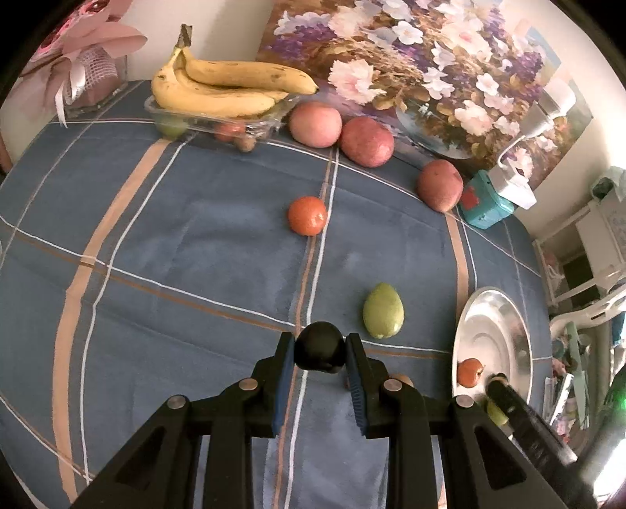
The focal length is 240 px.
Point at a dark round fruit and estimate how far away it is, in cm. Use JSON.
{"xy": [319, 354], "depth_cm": 10.7}
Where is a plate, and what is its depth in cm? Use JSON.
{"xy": [493, 321], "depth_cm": 28.7}
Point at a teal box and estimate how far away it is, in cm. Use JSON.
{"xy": [485, 204], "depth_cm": 31.0}
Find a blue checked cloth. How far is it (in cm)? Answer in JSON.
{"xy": [196, 243], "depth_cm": 19.7}
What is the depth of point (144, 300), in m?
0.164
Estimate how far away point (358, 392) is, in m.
0.081
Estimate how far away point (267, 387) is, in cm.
7.5
